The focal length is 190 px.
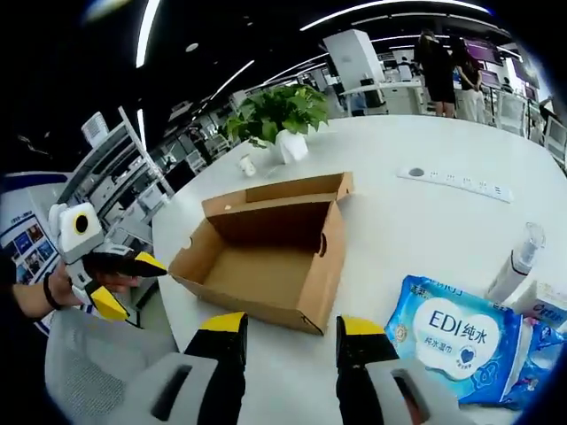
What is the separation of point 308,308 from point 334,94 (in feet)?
19.671

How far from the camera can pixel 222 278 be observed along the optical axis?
351mm

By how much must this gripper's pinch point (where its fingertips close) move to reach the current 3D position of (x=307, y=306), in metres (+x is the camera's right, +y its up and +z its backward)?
(0.004, -0.018, -0.036)

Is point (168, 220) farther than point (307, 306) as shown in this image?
Yes

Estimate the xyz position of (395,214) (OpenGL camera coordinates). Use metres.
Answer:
(0.185, 0.024, -0.295)

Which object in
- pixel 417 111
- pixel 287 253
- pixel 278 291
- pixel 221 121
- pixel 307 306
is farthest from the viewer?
pixel 221 121

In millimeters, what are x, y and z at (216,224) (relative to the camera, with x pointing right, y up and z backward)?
(-164, 8, -391)

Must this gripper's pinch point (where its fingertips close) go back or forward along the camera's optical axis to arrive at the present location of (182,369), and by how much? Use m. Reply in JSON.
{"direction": "back", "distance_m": 0.081}

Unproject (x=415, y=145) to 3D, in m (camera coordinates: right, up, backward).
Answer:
(0.380, 0.251, -0.437)

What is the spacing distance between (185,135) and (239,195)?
592.1 cm

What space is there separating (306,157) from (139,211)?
209.8cm

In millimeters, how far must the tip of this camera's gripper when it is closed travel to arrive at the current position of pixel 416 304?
123

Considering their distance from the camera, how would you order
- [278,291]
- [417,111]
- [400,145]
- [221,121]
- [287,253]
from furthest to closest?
[221,121], [417,111], [400,145], [287,253], [278,291]

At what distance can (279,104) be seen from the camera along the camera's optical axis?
503 mm

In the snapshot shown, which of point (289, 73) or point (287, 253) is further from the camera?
point (289, 73)

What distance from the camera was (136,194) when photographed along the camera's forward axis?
1721 millimetres

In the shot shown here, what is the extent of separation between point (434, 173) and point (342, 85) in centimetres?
572.0

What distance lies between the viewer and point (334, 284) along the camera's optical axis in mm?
231

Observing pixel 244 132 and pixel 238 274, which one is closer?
pixel 238 274

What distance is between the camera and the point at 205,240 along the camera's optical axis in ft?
1.238

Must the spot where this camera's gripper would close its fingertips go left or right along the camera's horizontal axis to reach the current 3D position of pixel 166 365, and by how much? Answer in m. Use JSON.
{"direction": "left", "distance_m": 0.060}

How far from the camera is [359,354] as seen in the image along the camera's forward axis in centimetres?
6.0

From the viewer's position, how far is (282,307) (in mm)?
158

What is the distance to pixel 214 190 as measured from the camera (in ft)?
2.714

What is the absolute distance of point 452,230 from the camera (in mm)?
217

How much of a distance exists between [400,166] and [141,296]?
104.32 inches

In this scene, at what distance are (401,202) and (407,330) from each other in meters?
0.249
